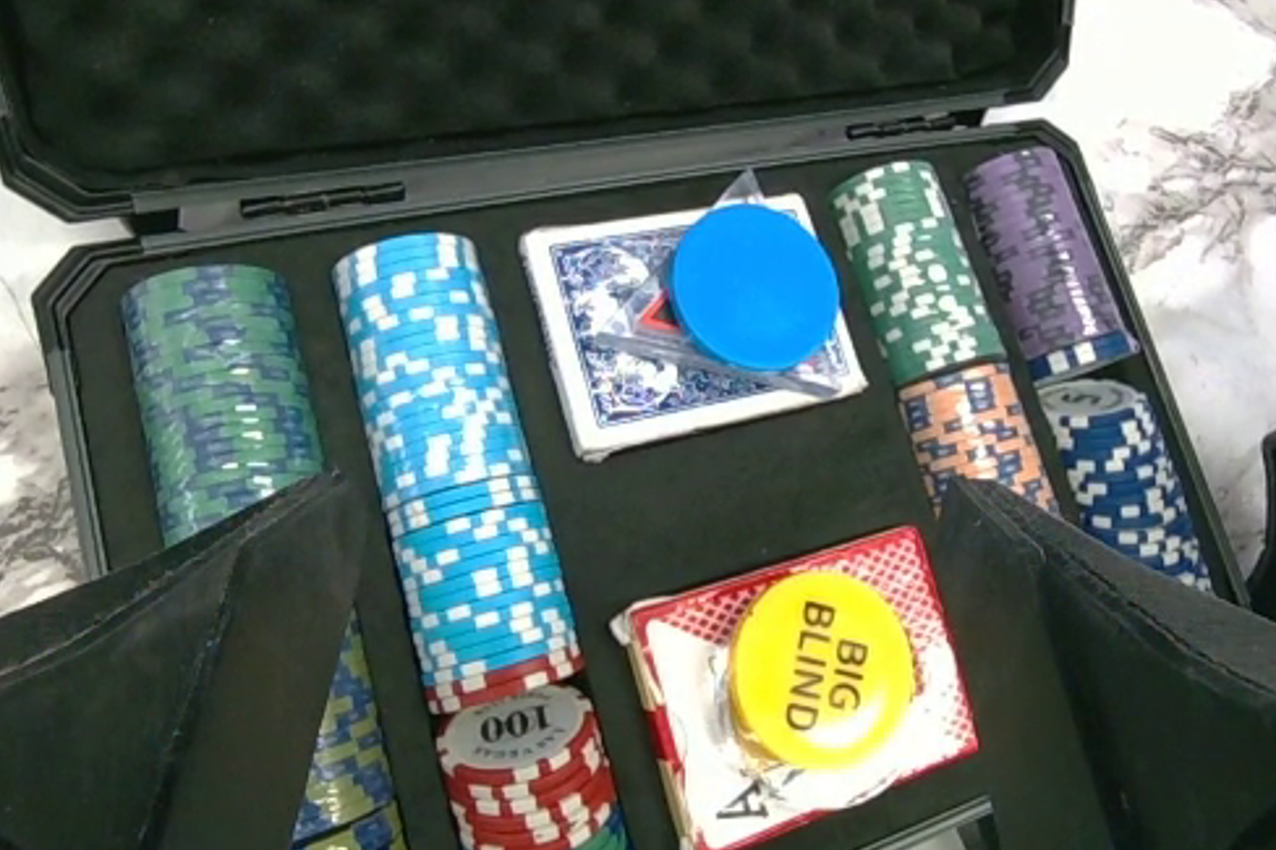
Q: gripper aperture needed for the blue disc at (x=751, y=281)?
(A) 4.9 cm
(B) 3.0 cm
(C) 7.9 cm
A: (A)
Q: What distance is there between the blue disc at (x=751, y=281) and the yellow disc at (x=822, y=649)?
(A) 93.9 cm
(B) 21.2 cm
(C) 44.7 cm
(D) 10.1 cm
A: (D)
